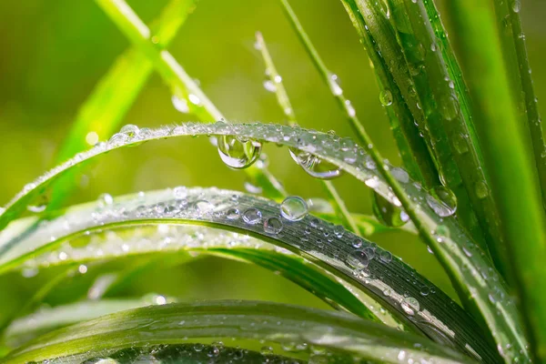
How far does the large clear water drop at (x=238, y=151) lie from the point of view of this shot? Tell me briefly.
Maybe 0.055m.

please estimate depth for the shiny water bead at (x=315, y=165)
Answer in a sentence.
The shiny water bead at (x=315, y=165) sits about 0.054m away.

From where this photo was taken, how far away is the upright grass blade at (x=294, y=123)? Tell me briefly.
Somewhere near 0.066m.

